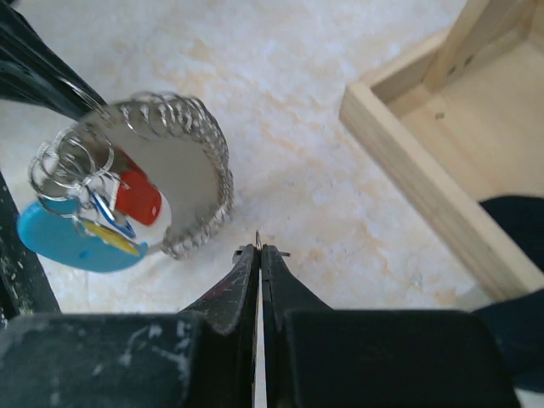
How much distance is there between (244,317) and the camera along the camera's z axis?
7.4cm

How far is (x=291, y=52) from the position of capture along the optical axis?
0.366 m

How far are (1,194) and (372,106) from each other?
0.369 metres

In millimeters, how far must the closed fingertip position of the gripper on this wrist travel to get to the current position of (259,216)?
156

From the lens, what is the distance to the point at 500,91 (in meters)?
0.331

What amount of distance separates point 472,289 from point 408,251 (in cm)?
5.9

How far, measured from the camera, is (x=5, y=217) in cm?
32.5

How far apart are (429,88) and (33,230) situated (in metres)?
0.349

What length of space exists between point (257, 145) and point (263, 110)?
1.61 inches

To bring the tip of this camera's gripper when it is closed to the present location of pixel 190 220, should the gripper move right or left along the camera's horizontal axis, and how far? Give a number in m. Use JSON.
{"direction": "left", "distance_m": 0.049}

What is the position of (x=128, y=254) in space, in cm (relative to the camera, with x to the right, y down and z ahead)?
(-9.1, 3.0, 21.0)

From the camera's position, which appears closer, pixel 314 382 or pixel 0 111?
pixel 314 382

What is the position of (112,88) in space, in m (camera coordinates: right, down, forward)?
(-0.174, -0.129, 0.361)

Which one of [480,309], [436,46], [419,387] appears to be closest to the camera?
[419,387]

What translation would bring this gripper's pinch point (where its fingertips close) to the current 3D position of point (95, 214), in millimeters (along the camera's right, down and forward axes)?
(-87, -16, 21)

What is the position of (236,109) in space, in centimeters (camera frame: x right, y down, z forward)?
(-3.6, -10.1, 34.4)

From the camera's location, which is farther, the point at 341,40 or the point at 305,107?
the point at 341,40

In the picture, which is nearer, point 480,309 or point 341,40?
point 480,309

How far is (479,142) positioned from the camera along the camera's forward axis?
0.314 metres

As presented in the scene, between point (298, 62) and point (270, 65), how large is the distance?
31 millimetres

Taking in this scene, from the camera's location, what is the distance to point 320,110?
1.113 ft

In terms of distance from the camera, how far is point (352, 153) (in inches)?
12.65

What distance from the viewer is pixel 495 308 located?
237mm

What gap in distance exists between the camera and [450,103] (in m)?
0.329

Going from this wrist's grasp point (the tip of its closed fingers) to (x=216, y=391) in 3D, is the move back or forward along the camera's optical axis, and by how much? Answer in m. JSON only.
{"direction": "back", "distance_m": 0.111}

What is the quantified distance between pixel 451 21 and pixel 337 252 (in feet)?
0.981

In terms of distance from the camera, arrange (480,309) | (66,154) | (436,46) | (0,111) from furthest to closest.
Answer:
(0,111) → (436,46) → (480,309) → (66,154)
